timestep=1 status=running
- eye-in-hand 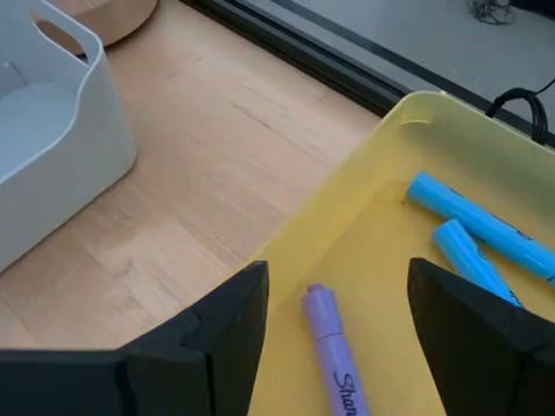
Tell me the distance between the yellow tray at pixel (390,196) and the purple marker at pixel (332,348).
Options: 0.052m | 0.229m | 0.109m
0.109m

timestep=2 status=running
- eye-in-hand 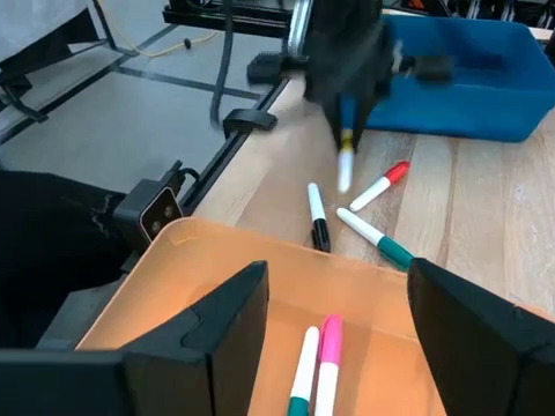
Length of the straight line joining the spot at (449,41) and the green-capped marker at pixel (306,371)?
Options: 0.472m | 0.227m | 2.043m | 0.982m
0.472m

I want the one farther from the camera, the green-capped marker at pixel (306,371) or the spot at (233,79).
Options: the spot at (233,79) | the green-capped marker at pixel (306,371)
the spot at (233,79)

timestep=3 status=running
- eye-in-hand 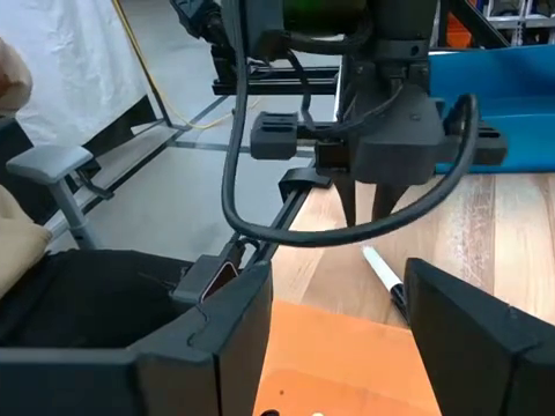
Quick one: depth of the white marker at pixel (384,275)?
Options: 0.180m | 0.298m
0.298m

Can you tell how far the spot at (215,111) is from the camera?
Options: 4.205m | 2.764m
2.764m

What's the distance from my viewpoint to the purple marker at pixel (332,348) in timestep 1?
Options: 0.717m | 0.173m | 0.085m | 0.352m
0.173m

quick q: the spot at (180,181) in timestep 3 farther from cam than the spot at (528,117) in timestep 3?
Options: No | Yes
Yes

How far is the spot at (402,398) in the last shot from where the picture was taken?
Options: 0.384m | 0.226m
0.226m

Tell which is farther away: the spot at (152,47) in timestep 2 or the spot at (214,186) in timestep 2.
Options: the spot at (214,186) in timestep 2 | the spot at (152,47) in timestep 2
the spot at (152,47) in timestep 2

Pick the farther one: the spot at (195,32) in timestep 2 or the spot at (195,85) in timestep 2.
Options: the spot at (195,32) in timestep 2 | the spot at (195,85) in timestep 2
the spot at (195,32) in timestep 2

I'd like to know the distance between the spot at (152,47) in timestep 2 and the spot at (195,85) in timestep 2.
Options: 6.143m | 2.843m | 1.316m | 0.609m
0.609m

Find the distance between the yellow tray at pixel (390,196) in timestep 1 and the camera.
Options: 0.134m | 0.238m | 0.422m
0.238m

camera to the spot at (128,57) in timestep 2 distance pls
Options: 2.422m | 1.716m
2.422m

